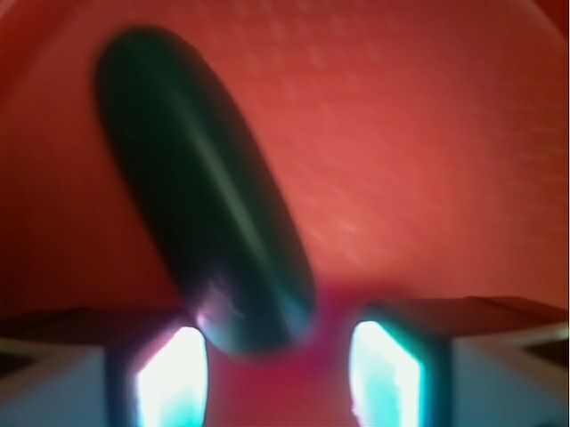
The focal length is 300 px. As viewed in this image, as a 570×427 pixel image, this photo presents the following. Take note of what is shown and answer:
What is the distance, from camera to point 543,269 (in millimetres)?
90

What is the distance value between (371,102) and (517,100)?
2.07 inches

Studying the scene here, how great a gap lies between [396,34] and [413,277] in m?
0.073

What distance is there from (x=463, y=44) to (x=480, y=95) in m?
0.017

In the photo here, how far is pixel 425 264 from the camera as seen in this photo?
8.6 cm

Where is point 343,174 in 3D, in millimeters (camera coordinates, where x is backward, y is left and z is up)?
(-84, -21, 12)

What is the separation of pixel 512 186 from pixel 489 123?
0.022 m

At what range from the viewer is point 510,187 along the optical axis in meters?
0.089

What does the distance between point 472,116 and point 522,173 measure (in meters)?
0.026

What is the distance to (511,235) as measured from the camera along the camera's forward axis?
3.49 inches

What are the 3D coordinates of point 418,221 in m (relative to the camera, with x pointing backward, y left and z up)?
(-0.086, -0.044, -0.001)

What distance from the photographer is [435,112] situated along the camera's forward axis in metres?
0.086

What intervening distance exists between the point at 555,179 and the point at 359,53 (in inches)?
3.14

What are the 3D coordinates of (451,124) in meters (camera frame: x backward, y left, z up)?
(-0.087, -0.055, 0.028)

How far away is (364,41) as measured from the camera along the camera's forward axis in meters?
0.084

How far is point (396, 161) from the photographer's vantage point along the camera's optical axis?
0.085 meters

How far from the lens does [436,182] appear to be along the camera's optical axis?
0.086 metres

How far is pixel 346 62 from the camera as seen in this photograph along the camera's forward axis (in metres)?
0.084
